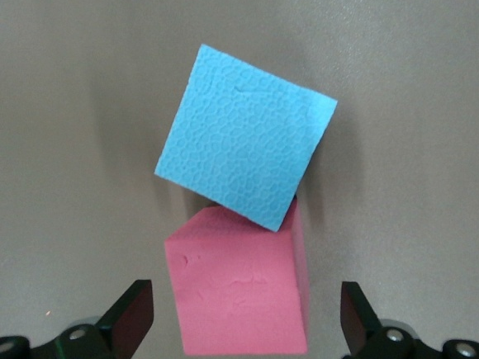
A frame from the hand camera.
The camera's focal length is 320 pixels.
Give the two-axis move, ignoring depth, that centers the gripper on the pink block. Reply in plain English.
Move the gripper 0.002 meters left and 0.021 meters up.

Checking: how far is the pink block from my camera right now? Reply in plain English.
0.143 meters, roughly.

